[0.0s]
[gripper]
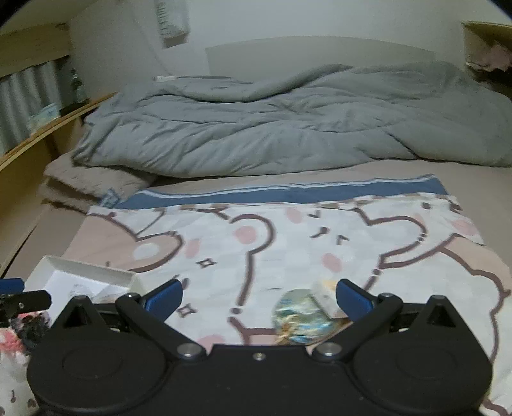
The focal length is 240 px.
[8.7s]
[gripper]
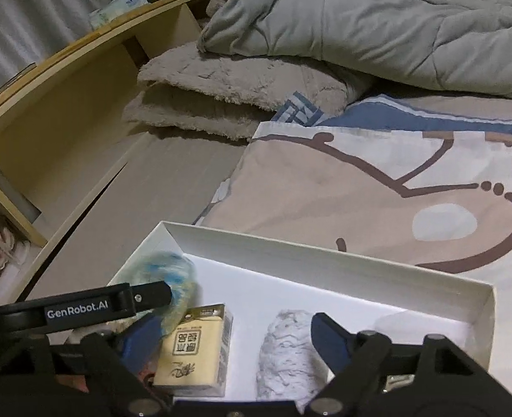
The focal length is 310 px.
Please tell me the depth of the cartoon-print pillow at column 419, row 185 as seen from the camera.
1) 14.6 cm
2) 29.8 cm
2
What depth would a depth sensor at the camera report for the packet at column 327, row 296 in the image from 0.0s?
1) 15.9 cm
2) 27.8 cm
2
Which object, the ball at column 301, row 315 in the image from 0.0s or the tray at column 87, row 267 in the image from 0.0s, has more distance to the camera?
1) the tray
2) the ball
1
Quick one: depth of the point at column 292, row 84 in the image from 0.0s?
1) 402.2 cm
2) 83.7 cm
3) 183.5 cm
2
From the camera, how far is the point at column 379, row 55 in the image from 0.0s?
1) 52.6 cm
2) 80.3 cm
2
